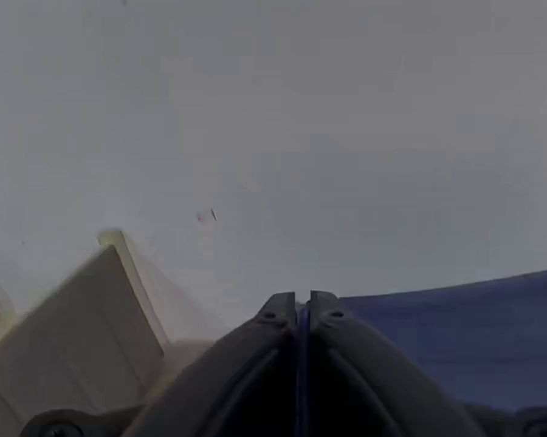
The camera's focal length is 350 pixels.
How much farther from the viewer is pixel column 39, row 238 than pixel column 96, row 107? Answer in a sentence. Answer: In this image, pixel column 39, row 238 is behind pixel column 96, row 107 by roughly 21 cm.
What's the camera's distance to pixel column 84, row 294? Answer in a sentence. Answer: Measured from the camera, pixel column 84, row 294 is 71 cm away.
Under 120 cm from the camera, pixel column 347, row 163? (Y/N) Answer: Y
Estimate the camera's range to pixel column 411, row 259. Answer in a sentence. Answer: From the viewpoint of this photo, pixel column 411, row 259 is 75 cm away.
